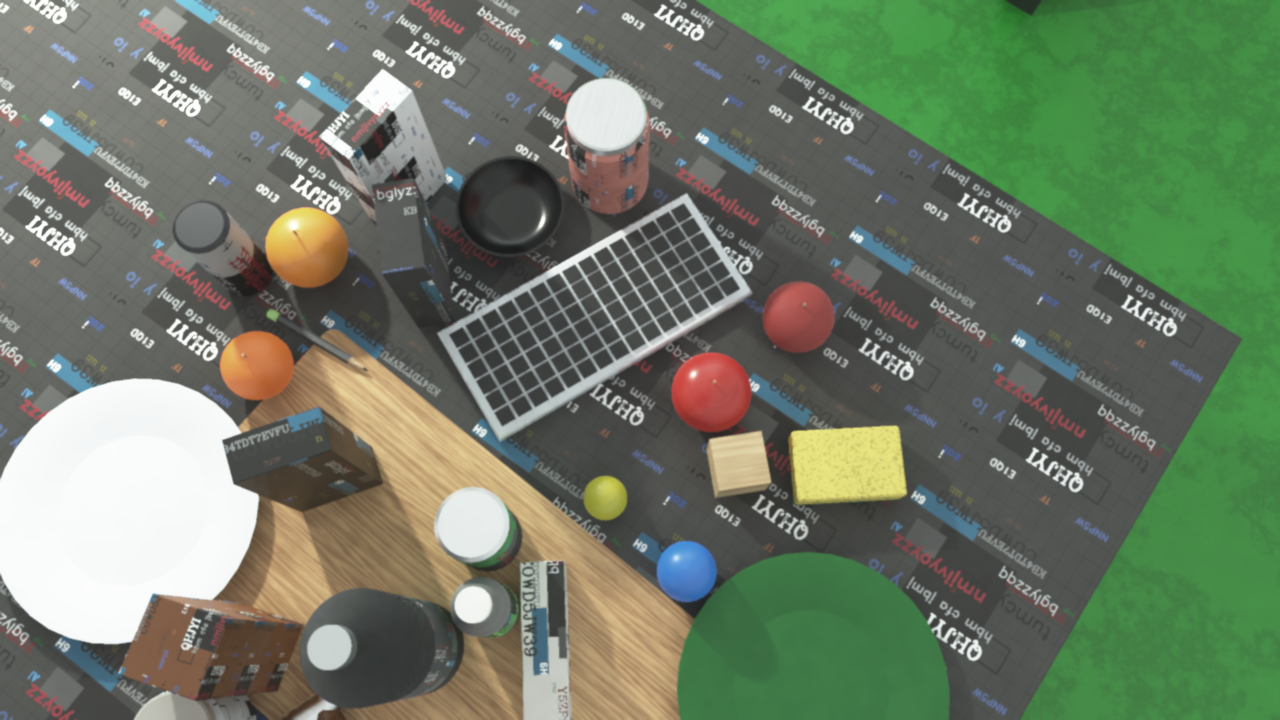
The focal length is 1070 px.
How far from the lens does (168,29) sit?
1.207 metres

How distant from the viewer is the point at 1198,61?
211.2cm

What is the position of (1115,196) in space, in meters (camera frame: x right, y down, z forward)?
(0.901, -0.310, 2.037)

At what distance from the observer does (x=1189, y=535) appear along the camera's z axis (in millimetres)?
1872

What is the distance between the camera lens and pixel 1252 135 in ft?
6.796

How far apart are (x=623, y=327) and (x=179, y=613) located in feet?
1.601

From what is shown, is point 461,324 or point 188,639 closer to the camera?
point 188,639

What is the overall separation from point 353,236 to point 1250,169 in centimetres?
174.5

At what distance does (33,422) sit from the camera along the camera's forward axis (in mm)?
1090

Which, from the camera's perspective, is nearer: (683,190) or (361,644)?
(361,644)

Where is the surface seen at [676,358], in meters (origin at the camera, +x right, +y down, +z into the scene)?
(0.038, -0.002, 1.109)

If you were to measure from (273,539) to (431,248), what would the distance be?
0.329 meters

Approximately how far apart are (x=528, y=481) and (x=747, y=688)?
11.47 inches

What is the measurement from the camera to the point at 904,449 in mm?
1085

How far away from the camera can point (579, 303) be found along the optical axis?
1.110 metres

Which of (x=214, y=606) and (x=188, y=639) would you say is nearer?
(x=188, y=639)

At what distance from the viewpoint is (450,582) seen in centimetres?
105.0

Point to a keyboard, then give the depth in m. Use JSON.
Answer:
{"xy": [593, 316], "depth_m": 1.103}
